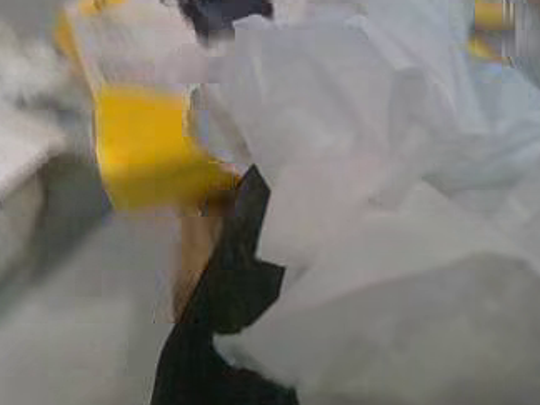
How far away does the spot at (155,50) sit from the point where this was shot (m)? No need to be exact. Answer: 0.23 meters from the camera.
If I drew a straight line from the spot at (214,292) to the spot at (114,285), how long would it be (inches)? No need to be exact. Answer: Roughly 5 inches in a straight line.
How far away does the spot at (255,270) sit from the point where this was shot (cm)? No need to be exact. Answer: 7 centimeters from the camera.
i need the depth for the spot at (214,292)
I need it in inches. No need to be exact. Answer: Depth: 3 inches.
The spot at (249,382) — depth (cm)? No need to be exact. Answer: Estimated at 7 centimeters.
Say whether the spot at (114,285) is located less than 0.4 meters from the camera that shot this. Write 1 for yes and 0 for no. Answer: 1
